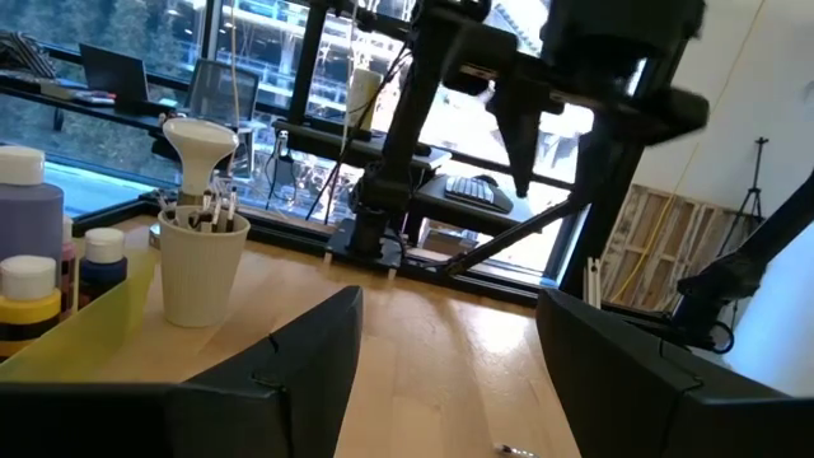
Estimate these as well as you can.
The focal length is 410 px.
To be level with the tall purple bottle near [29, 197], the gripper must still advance 7.2 inches.
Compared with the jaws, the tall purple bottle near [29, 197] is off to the left.
